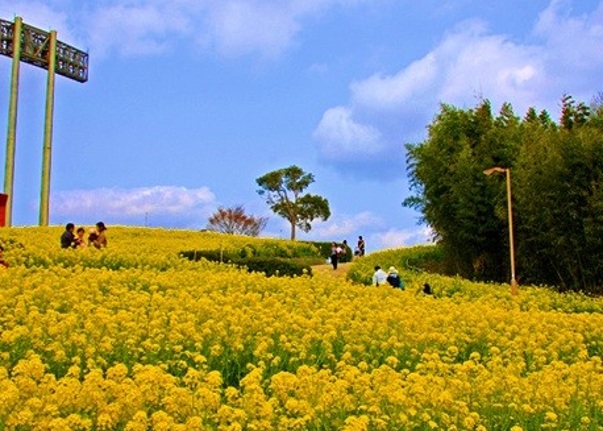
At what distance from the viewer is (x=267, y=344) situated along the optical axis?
286 inches

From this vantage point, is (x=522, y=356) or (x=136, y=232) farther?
(x=136, y=232)

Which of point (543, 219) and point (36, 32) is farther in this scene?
point (36, 32)

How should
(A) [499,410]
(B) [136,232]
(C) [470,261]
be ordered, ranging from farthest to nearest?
1. (B) [136,232]
2. (C) [470,261]
3. (A) [499,410]

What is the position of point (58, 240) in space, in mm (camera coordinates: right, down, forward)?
(-7584, 786, 24484)

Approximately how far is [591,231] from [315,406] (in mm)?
16291

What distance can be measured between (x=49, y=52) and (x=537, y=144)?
87.9 ft

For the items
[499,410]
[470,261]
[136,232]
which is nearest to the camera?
[499,410]

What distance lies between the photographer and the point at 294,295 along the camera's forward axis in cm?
1207

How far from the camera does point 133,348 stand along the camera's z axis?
6.94 m

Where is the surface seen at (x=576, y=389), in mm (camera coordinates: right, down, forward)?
(2289, 1449, 6383)

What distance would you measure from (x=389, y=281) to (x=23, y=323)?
10.2 m

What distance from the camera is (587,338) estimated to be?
411 inches

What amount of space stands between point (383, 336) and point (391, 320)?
2.57 ft

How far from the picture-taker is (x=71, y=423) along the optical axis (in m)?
4.26

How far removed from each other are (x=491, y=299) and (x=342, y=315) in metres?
5.98

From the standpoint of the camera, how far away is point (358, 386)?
558 centimetres

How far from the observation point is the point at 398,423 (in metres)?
5.15

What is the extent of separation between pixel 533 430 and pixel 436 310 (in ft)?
15.7

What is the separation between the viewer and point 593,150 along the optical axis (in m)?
20.5

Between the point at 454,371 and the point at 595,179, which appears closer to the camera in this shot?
the point at 454,371

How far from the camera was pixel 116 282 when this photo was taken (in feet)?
40.1

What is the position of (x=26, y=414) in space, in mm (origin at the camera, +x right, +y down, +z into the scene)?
(-1508, 1093, 4297)
